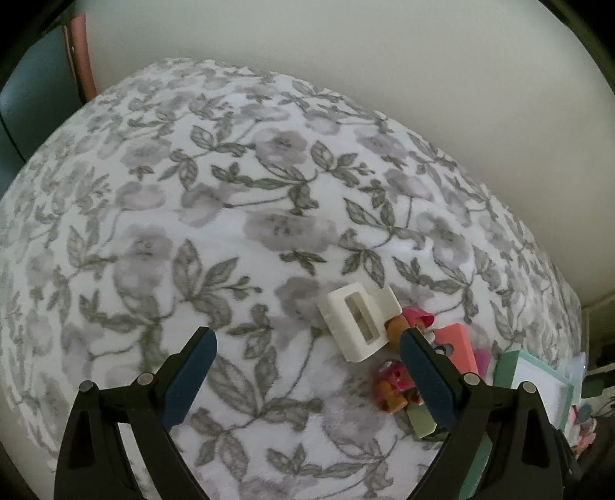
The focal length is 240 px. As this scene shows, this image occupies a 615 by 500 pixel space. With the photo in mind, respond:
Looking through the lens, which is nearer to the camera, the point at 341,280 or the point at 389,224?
the point at 341,280

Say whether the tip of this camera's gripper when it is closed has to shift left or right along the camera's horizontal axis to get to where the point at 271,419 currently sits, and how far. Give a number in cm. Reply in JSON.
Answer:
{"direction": "left", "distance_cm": 2.5}

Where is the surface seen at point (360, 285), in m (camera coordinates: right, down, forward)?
(0.040, 0.016, 0.172)

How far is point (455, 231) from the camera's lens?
0.243 metres

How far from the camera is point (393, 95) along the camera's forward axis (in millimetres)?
307

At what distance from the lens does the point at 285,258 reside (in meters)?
0.193

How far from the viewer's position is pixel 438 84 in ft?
0.827

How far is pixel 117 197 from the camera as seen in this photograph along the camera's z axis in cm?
18.7

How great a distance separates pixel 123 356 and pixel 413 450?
25.7 centimetres

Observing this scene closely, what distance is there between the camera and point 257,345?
0.536 feet

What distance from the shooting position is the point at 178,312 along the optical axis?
0.526 feet

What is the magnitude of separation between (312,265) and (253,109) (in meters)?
0.243

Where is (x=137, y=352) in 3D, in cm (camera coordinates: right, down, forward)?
(-13.2, 6.8, 14.1)

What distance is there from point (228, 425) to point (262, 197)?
19.5cm

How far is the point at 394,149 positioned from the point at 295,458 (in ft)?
1.187

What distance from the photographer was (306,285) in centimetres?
18.7

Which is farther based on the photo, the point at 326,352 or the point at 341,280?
the point at 341,280

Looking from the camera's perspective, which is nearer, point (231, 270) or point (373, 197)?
point (231, 270)

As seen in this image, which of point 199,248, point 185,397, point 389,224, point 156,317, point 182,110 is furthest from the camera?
point 182,110

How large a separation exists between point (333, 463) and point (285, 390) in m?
0.075

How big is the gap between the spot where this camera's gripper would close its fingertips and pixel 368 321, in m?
0.055

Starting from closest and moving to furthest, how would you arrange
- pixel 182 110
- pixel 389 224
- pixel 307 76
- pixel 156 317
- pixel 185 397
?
1. pixel 185 397
2. pixel 156 317
3. pixel 389 224
4. pixel 182 110
5. pixel 307 76

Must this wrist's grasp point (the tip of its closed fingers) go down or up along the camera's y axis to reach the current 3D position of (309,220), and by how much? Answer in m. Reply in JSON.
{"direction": "up", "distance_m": 0.072}

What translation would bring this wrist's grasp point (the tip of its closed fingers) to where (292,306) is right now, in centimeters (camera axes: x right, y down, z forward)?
(-1.0, -0.3, 4.9)

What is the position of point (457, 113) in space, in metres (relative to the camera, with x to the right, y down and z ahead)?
(0.251, -0.251, 0.273)

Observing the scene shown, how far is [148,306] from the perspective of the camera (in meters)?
0.156

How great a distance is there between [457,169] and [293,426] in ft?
1.313
